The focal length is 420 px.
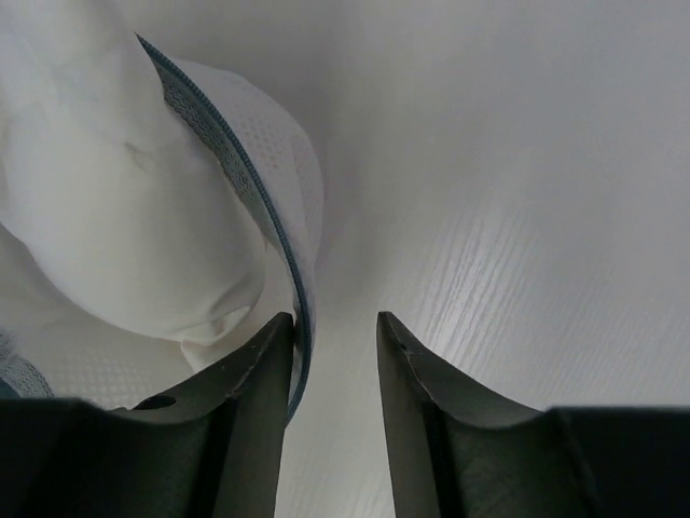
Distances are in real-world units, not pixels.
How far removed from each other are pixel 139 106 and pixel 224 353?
0.261ft

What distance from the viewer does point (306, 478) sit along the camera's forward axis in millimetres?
271

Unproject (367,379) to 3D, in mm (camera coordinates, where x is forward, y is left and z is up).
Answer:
(254, -13, -70)

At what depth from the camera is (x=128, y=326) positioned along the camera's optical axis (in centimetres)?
13.0

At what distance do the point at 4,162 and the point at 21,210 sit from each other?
14 millimetres

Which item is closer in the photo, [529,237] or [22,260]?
[22,260]

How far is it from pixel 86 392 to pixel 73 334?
0.072 ft

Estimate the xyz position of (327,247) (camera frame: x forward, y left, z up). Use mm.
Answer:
(242, 10, 8)

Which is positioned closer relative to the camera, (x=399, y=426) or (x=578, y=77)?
(x=399, y=426)

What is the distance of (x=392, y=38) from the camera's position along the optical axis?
8.61 inches

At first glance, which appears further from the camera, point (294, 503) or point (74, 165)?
point (294, 503)

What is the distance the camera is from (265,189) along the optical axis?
0.421ft

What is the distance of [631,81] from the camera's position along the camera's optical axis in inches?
8.31

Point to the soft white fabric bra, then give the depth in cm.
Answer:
(140, 227), 11.2 cm

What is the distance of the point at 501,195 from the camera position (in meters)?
0.227

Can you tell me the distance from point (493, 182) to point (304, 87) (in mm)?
114

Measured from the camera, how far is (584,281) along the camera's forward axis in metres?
0.231

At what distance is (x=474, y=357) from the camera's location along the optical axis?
245 millimetres
